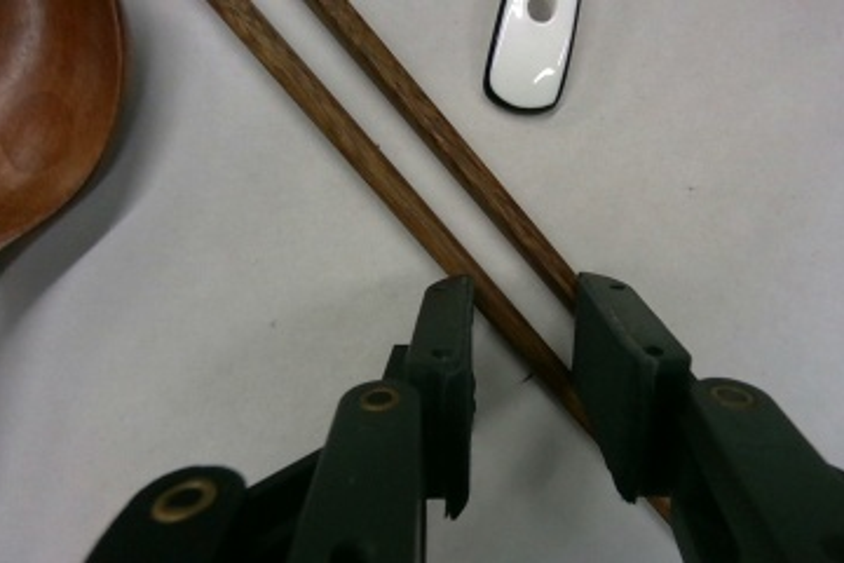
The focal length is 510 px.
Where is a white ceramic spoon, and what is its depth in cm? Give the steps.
Pixel: (533, 55)
Edges: (493, 44), (569, 60)
Apparent size = √((569 - 493)² + (60 - 44)²) = 78 px
True size ≈ 1.7 cm
Depth = focal length × true size / apparent size = 510 × 1.7 / 78 = 11.1 cm
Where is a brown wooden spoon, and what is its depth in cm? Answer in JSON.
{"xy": [38, 106], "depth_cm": 9.8}
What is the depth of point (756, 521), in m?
0.048
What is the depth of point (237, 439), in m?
0.105
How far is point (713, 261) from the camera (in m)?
0.118
